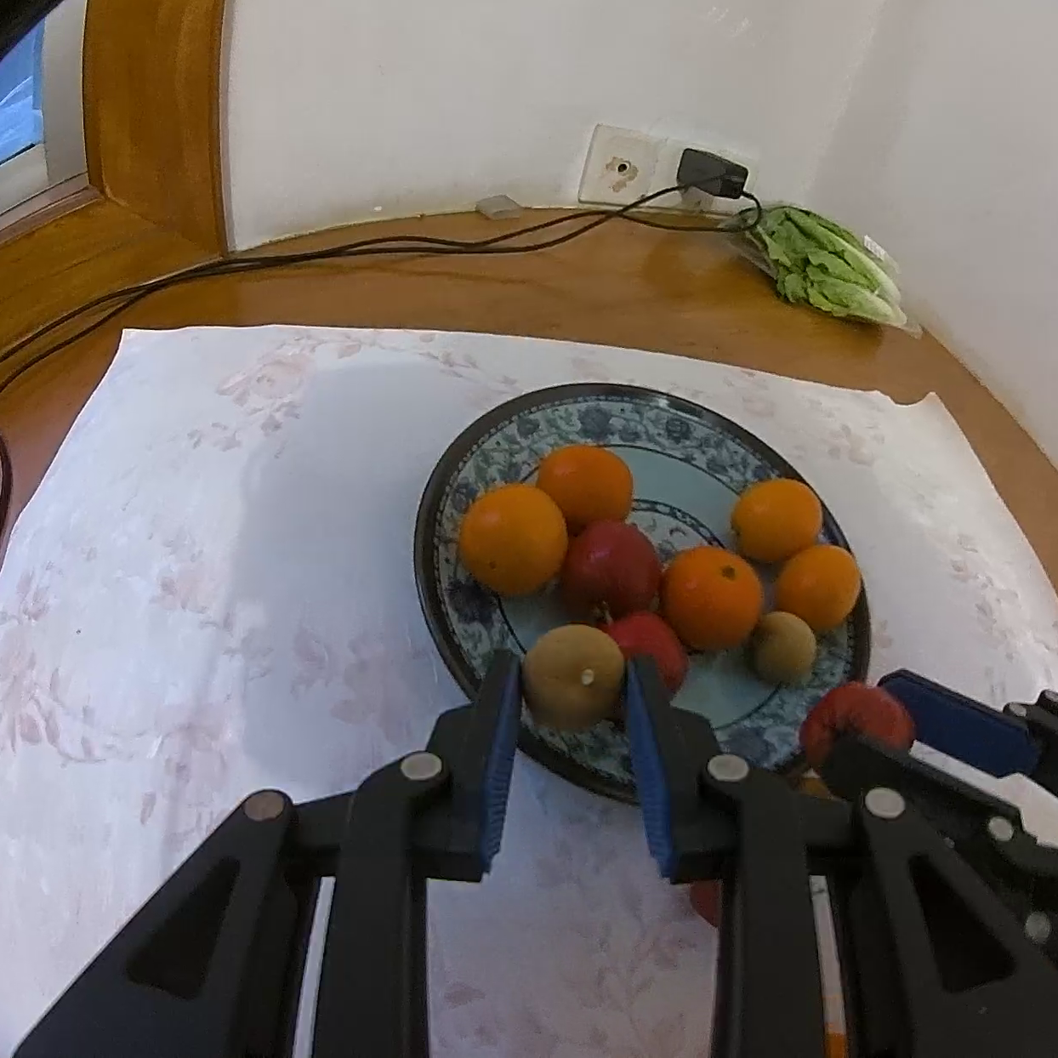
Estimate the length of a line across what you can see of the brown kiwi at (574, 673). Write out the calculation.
Actual size ≈ 2.5 cm
Edges: (574, 624), (574, 733)
Size in pixels = 733 - 624 = 109 px
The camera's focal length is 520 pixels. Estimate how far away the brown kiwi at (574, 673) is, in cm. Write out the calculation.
Depth = focal length · actual size / size in pixels = 520 · 2.5 / 109 = 11.9 cm
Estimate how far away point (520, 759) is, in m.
0.145
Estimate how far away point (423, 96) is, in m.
0.289
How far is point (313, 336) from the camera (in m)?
0.244
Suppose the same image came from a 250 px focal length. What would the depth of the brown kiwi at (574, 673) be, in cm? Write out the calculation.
Depth = focal length · actual size / size in pixels = 250 · 2.5 / 109 = 5.7 cm
